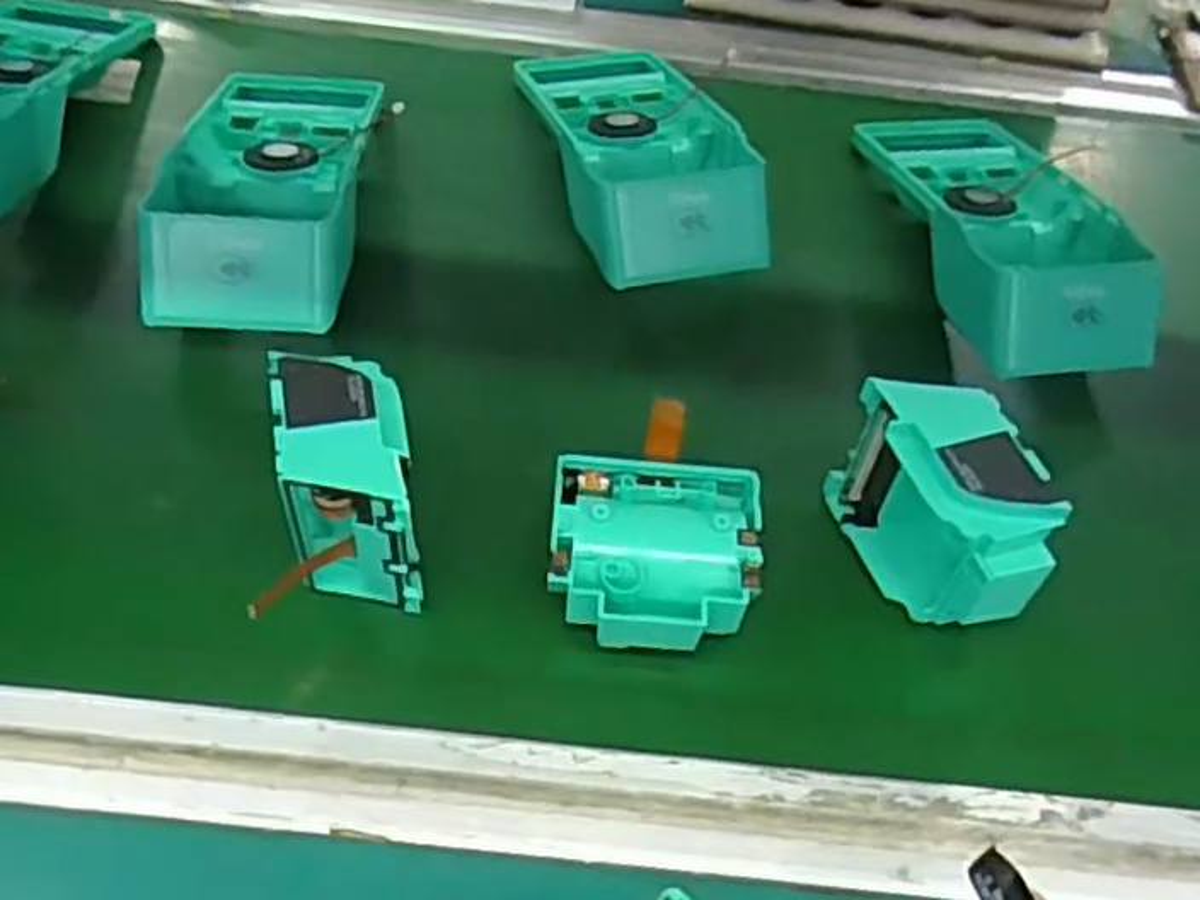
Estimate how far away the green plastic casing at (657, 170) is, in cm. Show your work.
Endpoints: (514, 64), (769, 265)
Physical size ≈ 15.8 cm
Apparent size = √((769 - 514)² + (265 - 64)²) = 325 px
Focal length ≈ 1100 px
Depth = focal length · physical size / apparent size = 1100 · 15.8 / 325 = 53.5 cm
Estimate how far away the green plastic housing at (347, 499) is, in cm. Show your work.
Endpoints: (274, 351), (257, 617)
Physical size ≈ 9.5 cm
Apparent size = √((274 - 257)² + (617 - 351)²) = 267 px
Depth = focal length · physical size / apparent size = 1100 · 9.5 / 267 = 39.1 cm
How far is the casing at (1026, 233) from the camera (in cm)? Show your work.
Endpoints: (906, 120), (1123, 370)
Physical size ≈ 15.8 cm
Apparent size = √((1123 - 906)² + (370 - 120)²) = 331 px
Depth = focal length · physical size / apparent size = 1100 · 15.8 / 331 = 52.5 cm
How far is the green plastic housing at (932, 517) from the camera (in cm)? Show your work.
Endpoints: (824, 501), (1069, 501)
Physical size ≈ 8.9 cm
Apparent size = 1069 - 824 = 245 px
Depth = focal length · physical size / apparent size = 1100 · 8.9 / 245 = 40.0 cm
